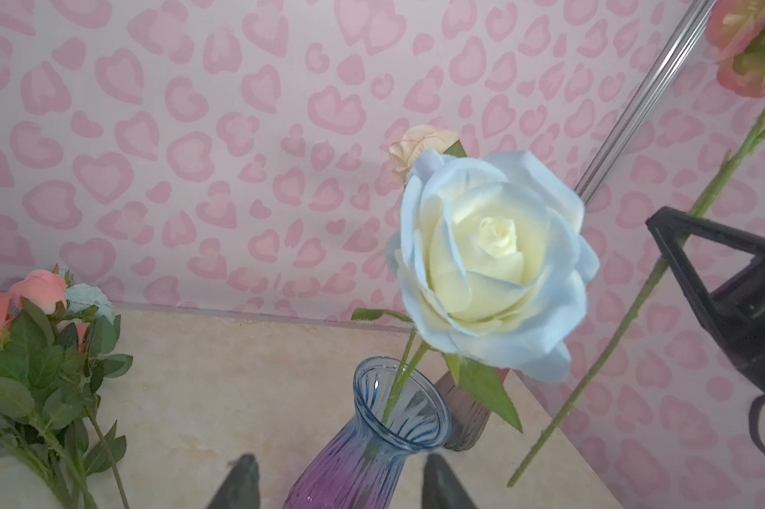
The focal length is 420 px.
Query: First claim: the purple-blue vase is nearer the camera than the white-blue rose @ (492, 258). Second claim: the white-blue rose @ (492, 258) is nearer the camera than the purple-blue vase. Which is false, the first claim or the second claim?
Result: The first claim.
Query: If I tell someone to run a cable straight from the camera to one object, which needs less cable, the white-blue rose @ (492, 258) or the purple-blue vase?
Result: The white-blue rose.
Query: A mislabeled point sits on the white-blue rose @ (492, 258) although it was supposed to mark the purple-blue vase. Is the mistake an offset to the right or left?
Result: Right.
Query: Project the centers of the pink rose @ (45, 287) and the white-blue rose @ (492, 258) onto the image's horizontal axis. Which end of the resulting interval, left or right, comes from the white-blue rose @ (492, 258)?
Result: Right.
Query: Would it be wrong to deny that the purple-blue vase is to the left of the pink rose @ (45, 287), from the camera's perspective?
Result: No.
